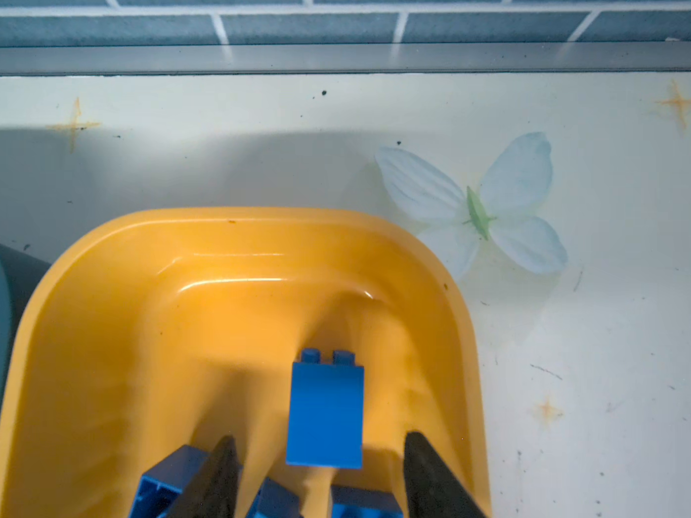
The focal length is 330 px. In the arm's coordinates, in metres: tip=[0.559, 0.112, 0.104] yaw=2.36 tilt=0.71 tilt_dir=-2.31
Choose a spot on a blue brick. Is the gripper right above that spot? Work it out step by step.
Blue brick: at (324, 413)
Where the gripper would land: (317, 416)
Offset right in the image ≈ 0.004 m
Offset up in the image ≈ 0.001 m
Image right, in the arm's axes = (cos(yaw), sin(yaw)) = (cos(2.36), sin(2.36)) = (-0.710, 0.704)
Image up, in the arm's axes = (-sin(yaw), cos(yaw)) = (-0.704, -0.710)
Move = offset right × image right + offset up × image up = 0.004 × (-0.710, 0.704) + 0.001 × (-0.704, -0.710) = (-0.004, 0.002) m
New position = tip + move = (0.559, 0.112) + (-0.004, 0.002) = (0.555, 0.114) m
Distance to move = √((-0.004)² + 0.002²) = 0.004 m
Lined up (within 0.02 m)? 0.004 < 0.02, so yes
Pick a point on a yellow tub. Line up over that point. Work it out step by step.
Yellow tub: at (142, 238)
Where the gripper would land: (317, 416)
Offset right in the image ≈ -0.069 m
Offset up in the image ≈ 0.067 m
Image right, in the arm's axes = (cos(yaw), sin(yaw)) = (cos(2.36), sin(2.36)) = (-0.710, 0.704)
Image up, in the arm's axes = (-sin(yaw), cos(yaw)) = (-0.704, -0.710)
Move = offset right × image right + offset up × image up = -0.069 × (-0.710, 0.704) + 0.067 × (-0.704, -0.710) = (0.002, -0.096) m
New position = tip + move = (0.559, 0.112) + (0.002, -0.096) = (0.561, 0.016) m
Distance to move = √(0.002² + (-0.096)²) = 0.096 m
Lined up before moving (within 0.02 m)? 0.096 ≥ 0.02, so no
